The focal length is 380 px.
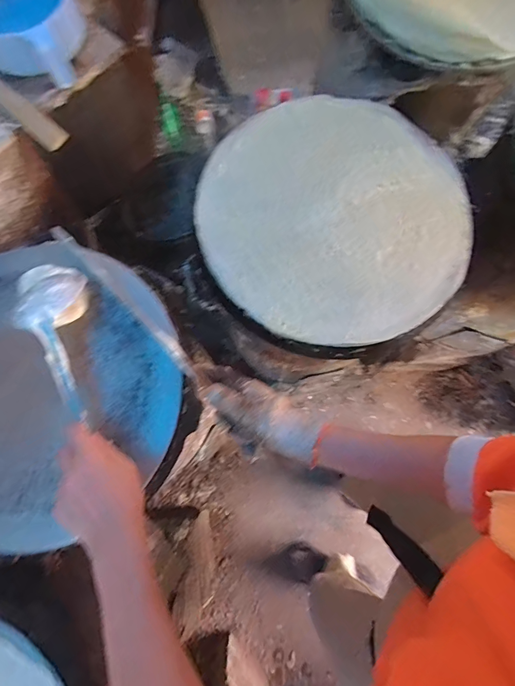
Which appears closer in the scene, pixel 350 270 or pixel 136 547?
pixel 136 547

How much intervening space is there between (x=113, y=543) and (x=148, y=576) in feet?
0.14

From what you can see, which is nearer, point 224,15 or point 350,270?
point 350,270

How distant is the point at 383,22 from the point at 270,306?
1.653 ft

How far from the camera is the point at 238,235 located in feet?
1.68

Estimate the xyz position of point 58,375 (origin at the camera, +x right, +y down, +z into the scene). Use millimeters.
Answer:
(-222, 37, 429)

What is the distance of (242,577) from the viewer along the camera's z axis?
1198 mm

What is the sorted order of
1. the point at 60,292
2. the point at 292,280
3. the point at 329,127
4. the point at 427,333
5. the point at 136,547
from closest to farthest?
1. the point at 136,547
2. the point at 60,292
3. the point at 292,280
4. the point at 329,127
5. the point at 427,333

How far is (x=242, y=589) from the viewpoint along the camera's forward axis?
3.907ft

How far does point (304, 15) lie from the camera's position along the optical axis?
124.3 centimetres

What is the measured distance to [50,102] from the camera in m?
0.51

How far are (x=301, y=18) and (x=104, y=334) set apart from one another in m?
1.34

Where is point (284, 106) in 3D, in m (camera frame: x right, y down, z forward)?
(0.040, -0.347, 0.562)

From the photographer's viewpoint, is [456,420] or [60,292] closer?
[60,292]

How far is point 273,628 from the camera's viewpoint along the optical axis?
3.830ft

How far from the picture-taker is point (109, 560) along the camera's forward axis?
1.147 ft

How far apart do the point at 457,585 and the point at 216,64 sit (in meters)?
1.73

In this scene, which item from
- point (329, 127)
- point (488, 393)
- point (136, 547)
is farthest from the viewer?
point (488, 393)

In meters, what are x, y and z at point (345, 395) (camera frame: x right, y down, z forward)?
(0.302, 0.180, 1.312)

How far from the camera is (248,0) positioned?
4.186ft

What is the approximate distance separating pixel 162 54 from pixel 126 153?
586 mm

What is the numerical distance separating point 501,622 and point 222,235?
461 millimetres

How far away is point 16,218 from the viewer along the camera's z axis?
600 mm
